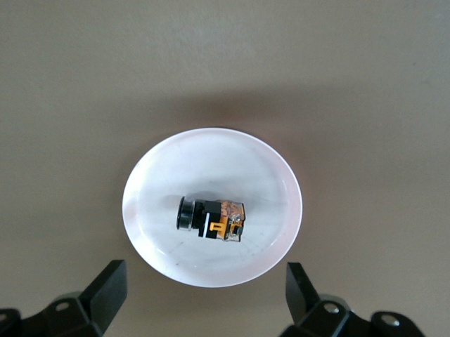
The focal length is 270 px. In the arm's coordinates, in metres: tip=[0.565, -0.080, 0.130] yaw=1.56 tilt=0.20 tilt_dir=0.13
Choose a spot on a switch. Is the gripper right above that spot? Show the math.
Switch: pixel (211, 218)
Spot straight below the gripper: (211, 188)
Gap right in the picture: about -0.001 m
Gap up in the picture: about -0.019 m
Picture right, in the arm's axes = (cos(yaw), sin(yaw)) = (cos(1.56), sin(1.56)) = (0.011, 1.000)
Picture up, in the arm's axes = (-sin(yaw), cos(yaw)) = (-1.000, 0.011)
Move = gap right * picture right + gap up * picture up = -0.001 * (0.011, 1.000) + (-0.019) * (-1.000, 0.011) = (0.019, -0.001) m
Target = tip + move = (0.565, -0.080) + (0.019, -0.001) = (0.584, -0.081) m
Distance to move = sqrt(0.019^2 + (-0.001)^2) = 0.019 m
Lined up (within 0.02 m)? 0.019 < 0.02, so yes
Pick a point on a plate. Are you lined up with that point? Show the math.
Plate: pixel (211, 158)
Spot straight below the gripper: (211, 188)
Gap right in the picture: about 0.000 m
Gap up in the picture: about 0.034 m
Picture right, in the arm's axes = (cos(yaw), sin(yaw)) = (cos(1.56), sin(1.56)) = (0.011, 1.000)
Picture up, in the arm's axes = (-sin(yaw), cos(yaw)) = (-1.000, 0.011)
Move = gap right * picture right + gap up * picture up = 0.000 * (0.011, 1.000) + 0.034 * (-1.000, 0.011) = (-0.034, 0.000) m
Target = tip + move = (0.565, -0.080) + (-0.034, 0.000) = (0.531, -0.080) m
Distance to move = sqrt((-0.034)^2 + 0.000^2) = 0.034 m
Lined up (within 0.02 m)? 0.034 >= 0.02, so no
